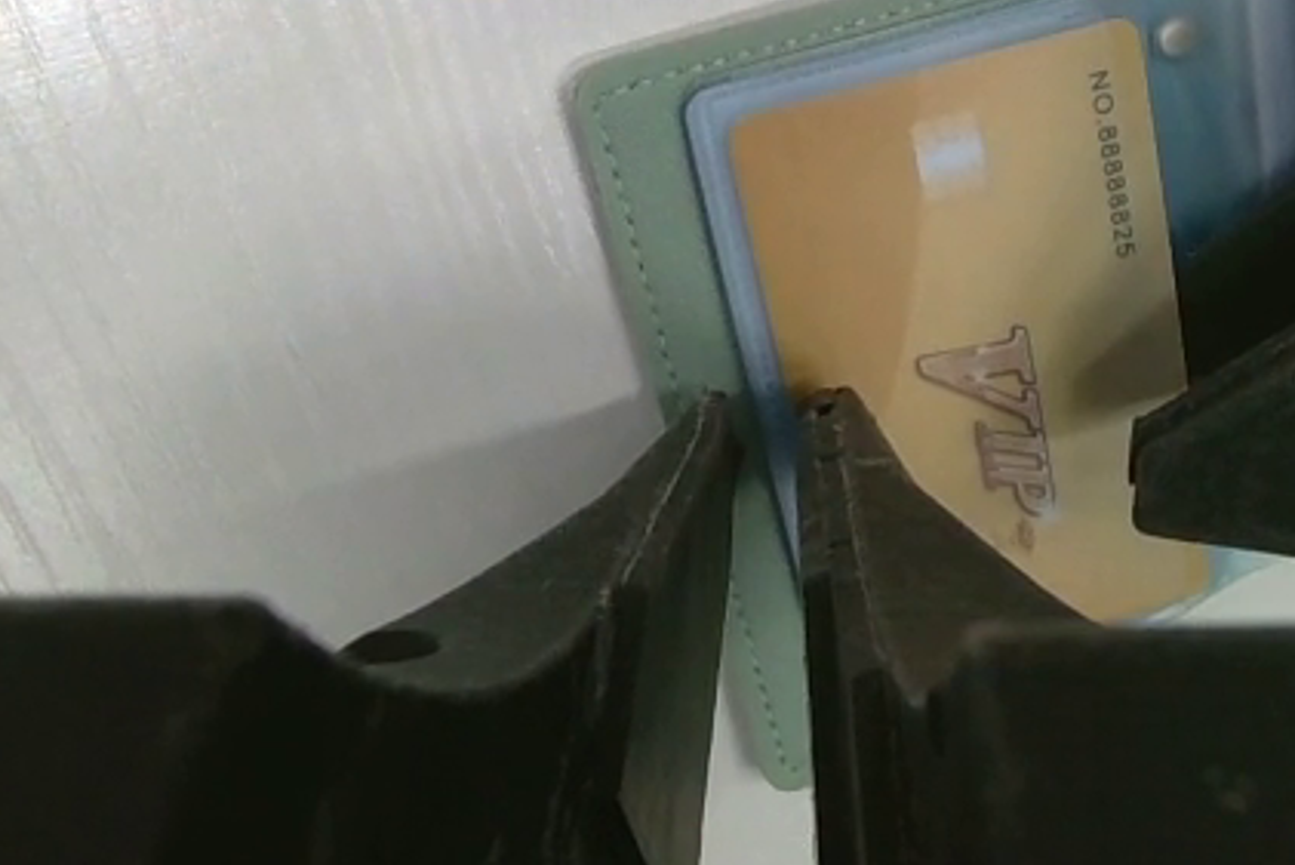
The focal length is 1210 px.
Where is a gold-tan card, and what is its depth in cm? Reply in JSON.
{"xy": [958, 220], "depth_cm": 15.0}
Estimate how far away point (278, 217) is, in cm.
13.1
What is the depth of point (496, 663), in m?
0.07
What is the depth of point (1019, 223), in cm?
15.2
